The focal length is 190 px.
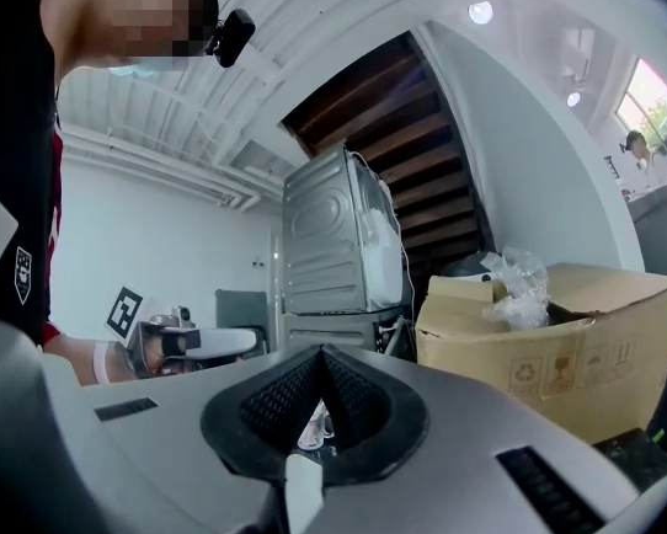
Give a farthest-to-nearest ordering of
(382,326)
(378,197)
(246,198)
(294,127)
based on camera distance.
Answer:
1. (246,198)
2. (294,127)
3. (378,197)
4. (382,326)

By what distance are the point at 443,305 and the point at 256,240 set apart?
236.9cm

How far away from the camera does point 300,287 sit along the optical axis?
2.957ft

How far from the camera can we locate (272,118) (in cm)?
119.1

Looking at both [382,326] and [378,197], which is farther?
[378,197]

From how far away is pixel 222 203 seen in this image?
2013 millimetres

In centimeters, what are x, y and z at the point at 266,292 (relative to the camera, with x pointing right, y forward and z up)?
(-88.1, 237.0, -34.1)

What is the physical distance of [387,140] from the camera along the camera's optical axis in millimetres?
1346

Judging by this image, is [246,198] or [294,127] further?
[246,198]

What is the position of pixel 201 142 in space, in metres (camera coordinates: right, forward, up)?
(-1.400, 1.447, 1.291)

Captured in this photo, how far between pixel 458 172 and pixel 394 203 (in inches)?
26.46

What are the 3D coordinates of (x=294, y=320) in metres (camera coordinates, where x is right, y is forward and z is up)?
(-0.193, 0.913, -0.271)

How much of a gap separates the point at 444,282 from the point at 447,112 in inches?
52.06

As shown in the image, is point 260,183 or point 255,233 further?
point 255,233

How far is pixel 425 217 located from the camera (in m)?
1.758

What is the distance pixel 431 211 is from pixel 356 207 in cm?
133.6

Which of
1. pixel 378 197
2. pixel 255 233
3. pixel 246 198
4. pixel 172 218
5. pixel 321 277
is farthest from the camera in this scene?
pixel 255 233

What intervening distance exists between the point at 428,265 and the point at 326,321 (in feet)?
5.768

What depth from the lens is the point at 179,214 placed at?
165.9cm

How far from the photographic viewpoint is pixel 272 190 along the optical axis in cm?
201.6

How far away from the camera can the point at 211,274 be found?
1.855 metres

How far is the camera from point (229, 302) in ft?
6.008

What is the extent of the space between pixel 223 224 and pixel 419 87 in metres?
2.448
